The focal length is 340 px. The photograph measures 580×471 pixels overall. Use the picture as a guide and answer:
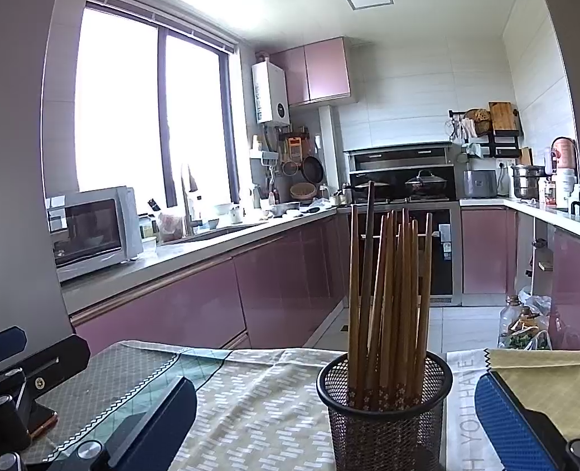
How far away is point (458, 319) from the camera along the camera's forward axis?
2050 millimetres

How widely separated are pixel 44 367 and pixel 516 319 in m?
1.719

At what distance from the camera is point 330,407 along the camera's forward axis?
18.2 cm

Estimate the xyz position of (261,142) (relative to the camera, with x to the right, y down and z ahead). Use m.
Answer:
(-0.236, -0.736, 2.640)

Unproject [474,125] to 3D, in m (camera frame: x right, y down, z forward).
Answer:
(1.460, -0.959, 2.421)

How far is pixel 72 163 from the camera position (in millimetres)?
1240

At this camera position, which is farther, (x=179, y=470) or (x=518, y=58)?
(x=518, y=58)

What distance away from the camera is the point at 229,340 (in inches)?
48.69

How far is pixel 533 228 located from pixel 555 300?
524mm

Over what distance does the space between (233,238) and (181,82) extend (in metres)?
1.393

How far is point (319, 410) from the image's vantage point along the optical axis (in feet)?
1.038

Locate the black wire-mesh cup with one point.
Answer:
(386, 431)

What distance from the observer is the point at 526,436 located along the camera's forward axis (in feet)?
0.206

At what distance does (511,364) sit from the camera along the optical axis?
0.309 meters

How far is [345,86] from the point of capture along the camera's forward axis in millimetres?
2637

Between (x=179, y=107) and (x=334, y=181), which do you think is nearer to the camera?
(x=179, y=107)

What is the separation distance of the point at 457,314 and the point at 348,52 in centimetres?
229.1

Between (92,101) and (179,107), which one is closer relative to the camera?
(92,101)
